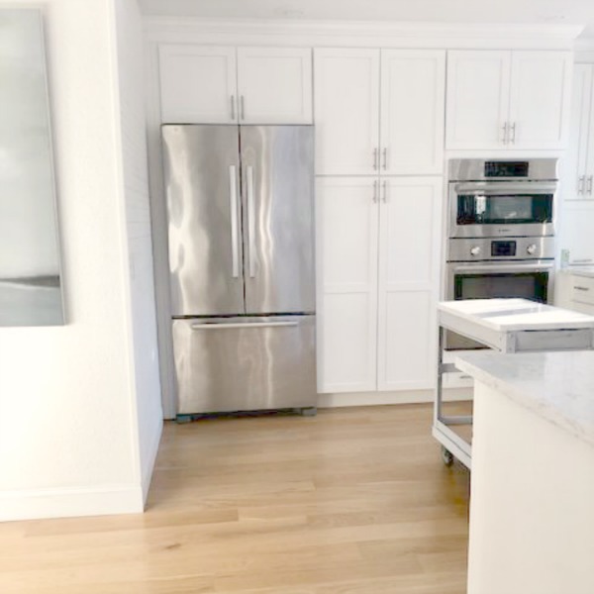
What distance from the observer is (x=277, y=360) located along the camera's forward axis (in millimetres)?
3496

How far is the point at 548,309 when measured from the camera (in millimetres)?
2459

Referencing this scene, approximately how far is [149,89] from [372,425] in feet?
8.26

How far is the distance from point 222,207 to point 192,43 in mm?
1014

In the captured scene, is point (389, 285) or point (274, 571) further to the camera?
point (389, 285)

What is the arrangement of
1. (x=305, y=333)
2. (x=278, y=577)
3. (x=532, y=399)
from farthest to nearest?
(x=305, y=333)
(x=278, y=577)
(x=532, y=399)

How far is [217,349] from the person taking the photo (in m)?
3.45

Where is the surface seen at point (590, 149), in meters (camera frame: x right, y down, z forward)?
(2.09, -1.05, 3.82)

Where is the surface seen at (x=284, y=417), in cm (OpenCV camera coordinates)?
(-8, 81, 359)

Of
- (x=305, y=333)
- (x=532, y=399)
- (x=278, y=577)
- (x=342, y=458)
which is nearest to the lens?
(x=532, y=399)

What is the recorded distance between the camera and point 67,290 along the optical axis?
89.7 inches

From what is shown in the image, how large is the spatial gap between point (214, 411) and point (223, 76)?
212 centimetres

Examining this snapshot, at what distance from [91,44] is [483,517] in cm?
219

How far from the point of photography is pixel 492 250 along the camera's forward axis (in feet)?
11.8

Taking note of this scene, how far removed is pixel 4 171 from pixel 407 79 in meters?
2.46

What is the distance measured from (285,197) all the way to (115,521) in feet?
6.63

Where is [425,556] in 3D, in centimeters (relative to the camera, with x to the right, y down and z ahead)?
(50, 102, 210)

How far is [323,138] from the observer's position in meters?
3.45

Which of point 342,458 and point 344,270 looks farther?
point 344,270

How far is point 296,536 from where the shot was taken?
88.4 inches

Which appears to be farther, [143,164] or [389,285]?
[389,285]

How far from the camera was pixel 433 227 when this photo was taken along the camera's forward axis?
3.59 metres

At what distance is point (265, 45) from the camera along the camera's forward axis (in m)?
3.32
